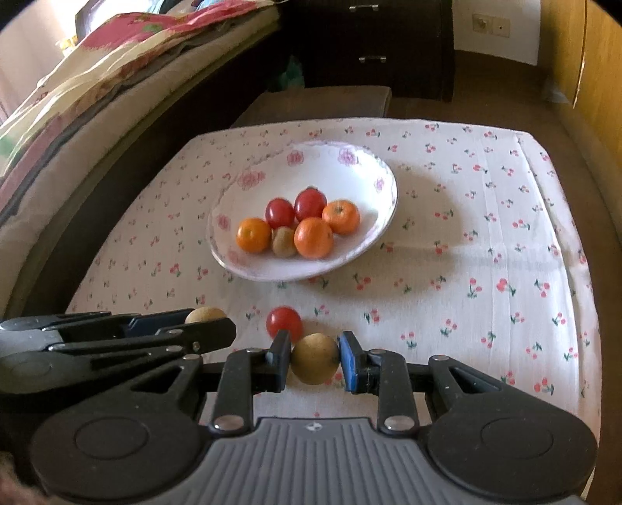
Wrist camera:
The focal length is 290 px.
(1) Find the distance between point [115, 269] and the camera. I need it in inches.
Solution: ~12.6 inches
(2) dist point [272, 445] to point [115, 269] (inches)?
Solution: ~14.7 inches
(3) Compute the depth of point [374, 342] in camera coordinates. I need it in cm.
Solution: ~21.1 centimetres
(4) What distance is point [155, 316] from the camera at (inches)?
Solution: ~6.7 inches
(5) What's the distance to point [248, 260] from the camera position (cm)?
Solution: ~26.1 centimetres
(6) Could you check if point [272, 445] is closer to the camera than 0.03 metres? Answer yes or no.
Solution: no
